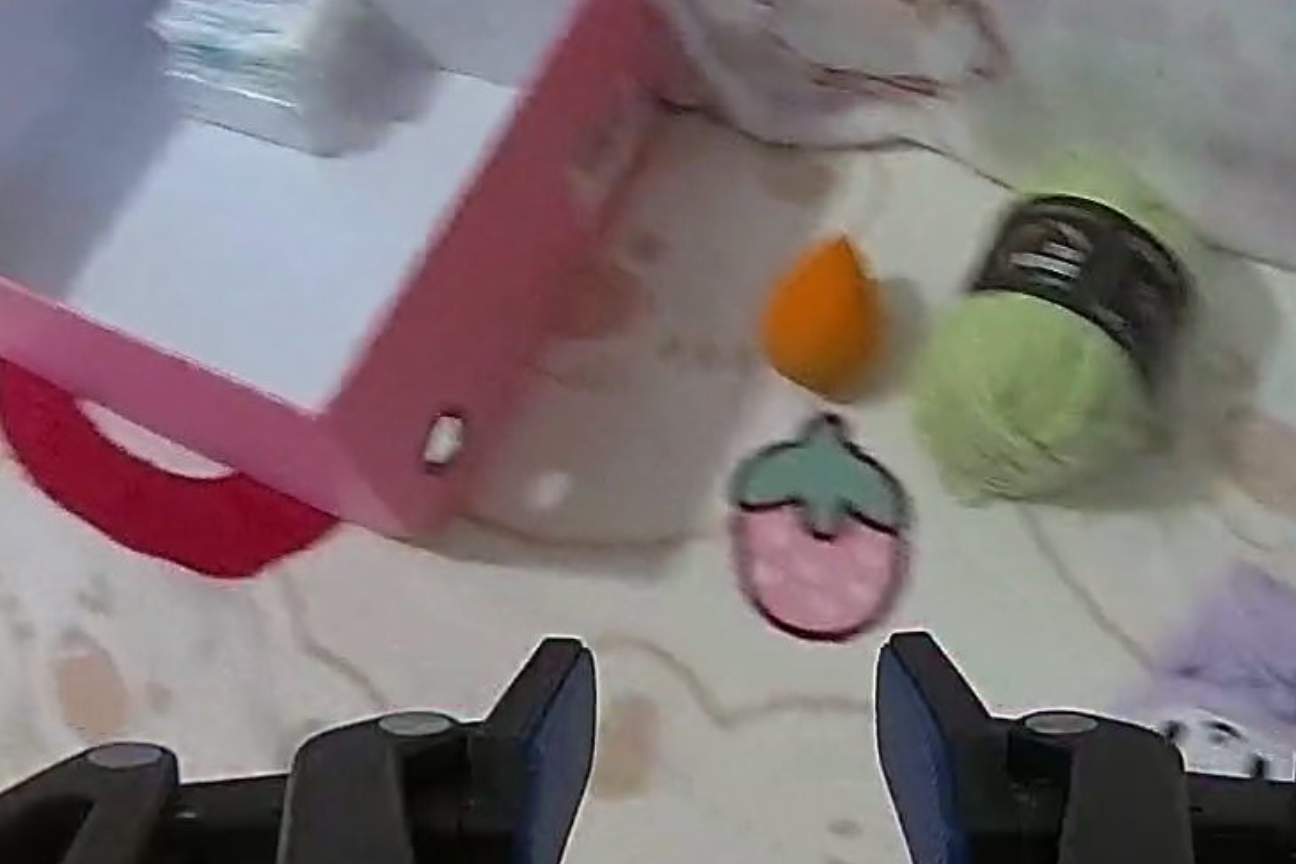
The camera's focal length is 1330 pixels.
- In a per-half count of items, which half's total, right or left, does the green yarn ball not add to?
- Left
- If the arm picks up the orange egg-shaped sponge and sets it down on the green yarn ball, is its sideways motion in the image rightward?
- Yes
